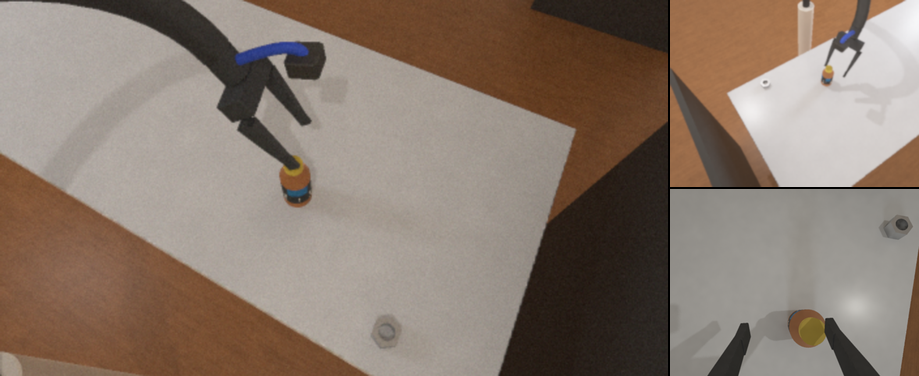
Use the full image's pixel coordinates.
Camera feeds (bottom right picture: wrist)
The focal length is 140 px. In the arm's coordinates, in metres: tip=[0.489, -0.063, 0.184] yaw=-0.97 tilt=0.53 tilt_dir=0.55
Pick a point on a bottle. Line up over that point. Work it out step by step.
Bottle: at (807, 327)
Spot straight below the gripper: (785, 320)
Offset right in the image ≈ 0.022 m
Offset up in the image ≈ -0.003 m
Image right, in the arm's axes = (cos(yaw), sin(yaw)) = (cos(-0.97), sin(-0.97)) = (0.565, -0.825)
Image up, in the arm's axes = (-sin(yaw), cos(yaw)) = (0.825, 0.565)
Move = offset right × image right + offset up × image up = 0.022 × (0.565, -0.825) + (-0.003) × (0.825, 0.565) = (0.010, -0.020) m
New position = tip + move = (0.489, -0.063) + (0.010, -0.020) = (0.499, -0.083) m
Length of the move = √(0.010² + (-0.020)²) = 0.022 m
Lined up to begin with (within 0.02 m)? 0.022 ≥ 0.02, so no
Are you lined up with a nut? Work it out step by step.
Nut: at (900, 224)
Spot straight below the gripper: (785, 320)
Offset right in the image ≈ 0.246 m
Offset up in the image ≈ 0.175 m
Image right, in the arm's axes = (cos(yaw), sin(yaw)) = (cos(-0.97), sin(-0.97)) = (0.565, -0.825)
Image up, in the arm's axes = (-sin(yaw), cos(yaw)) = (0.825, 0.565)
Move = offset right × image right + offset up × image up = 0.246 × (0.565, -0.825) + 0.175 × (0.825, 0.565) = (0.283, -0.104) m
New position = tip + move = (0.489, -0.063) + (0.283, -0.104) = (0.772, -0.167) m
Length of the move = √(0.283² + (-0.104)²) = 0.302 m
Lined up (within 0.02 m)? 0.302 ≥ 0.02, so no
